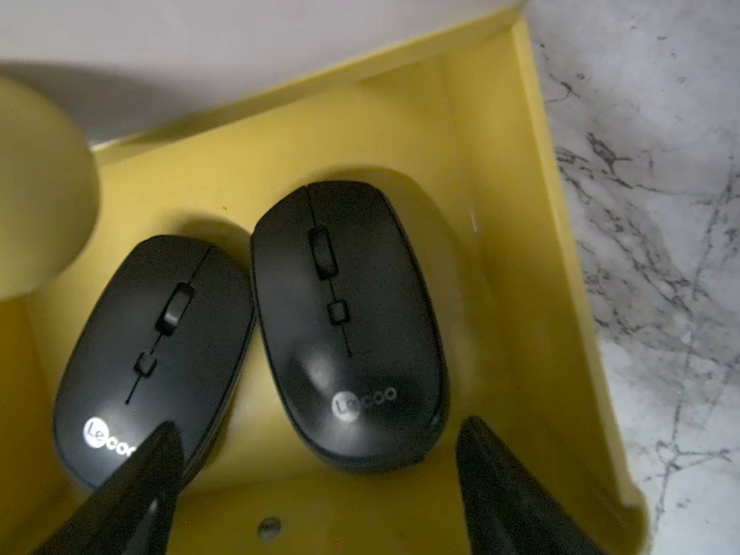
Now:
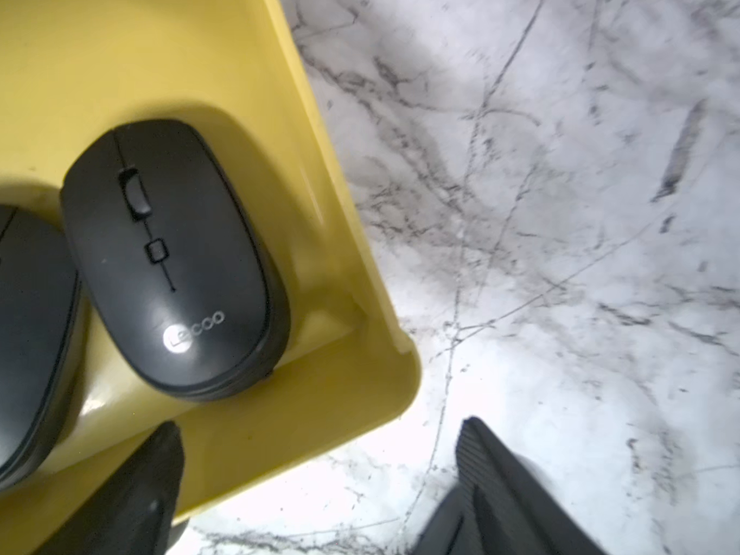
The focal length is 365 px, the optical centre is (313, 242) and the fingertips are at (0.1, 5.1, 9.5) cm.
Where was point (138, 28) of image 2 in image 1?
[345, 101]
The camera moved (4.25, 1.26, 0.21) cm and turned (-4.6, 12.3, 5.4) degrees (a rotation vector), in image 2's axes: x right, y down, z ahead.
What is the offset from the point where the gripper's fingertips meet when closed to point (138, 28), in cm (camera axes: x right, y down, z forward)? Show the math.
Same point in image 1: (345, 101)
Lens distortion: small
With the camera's turn undone = (345, 101) rotated by (4.6, -12.3, -5.4) degrees = (251, 66)
Parallax in x = 251 - 138 = 113 px
Pixels from centre = 251 - 313 = -62 px
Depth = (focal length * move right - pixels from centre * move ahead) / parallax = (365 * 4.25 - (-62) * 0.21) / 113 = (1551.25 - (-13.02)) / 113 = 1564.27 / 113 = 13.8 cm
Right of the camera ~ -6.6 cm
Down from the camera ~ -7.5 cm
Offset = (right, down, depth) - fingertips = (-6.6, -7.5, 13.8) - (0.1, 5.1, 9.5) = (-6.7, -12.6, 4.3) cm
Would the fingertips close on that exact spot? no
